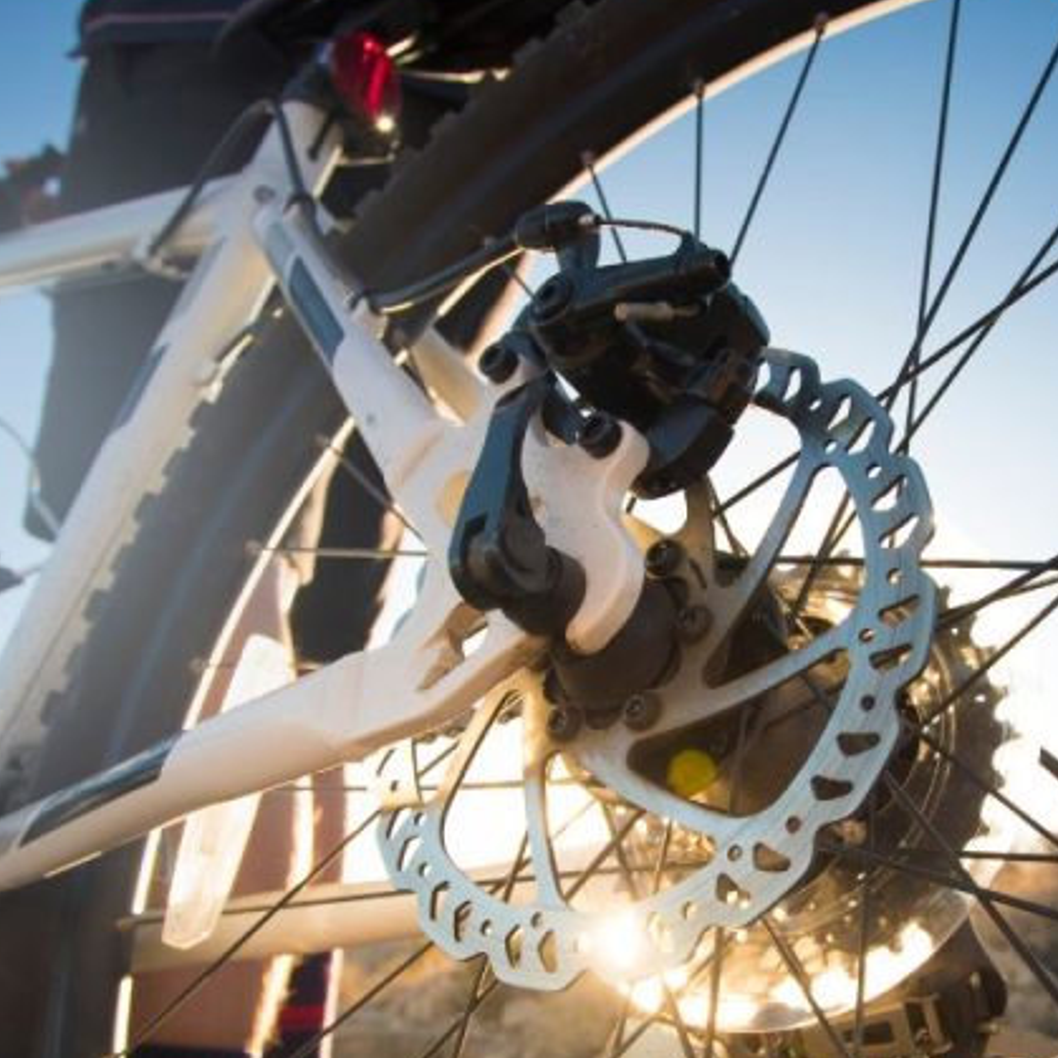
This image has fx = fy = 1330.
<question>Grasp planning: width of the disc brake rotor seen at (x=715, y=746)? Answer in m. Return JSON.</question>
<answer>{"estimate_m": 0.159}</answer>
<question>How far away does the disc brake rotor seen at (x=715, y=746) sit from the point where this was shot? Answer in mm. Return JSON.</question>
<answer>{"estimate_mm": 346}</answer>
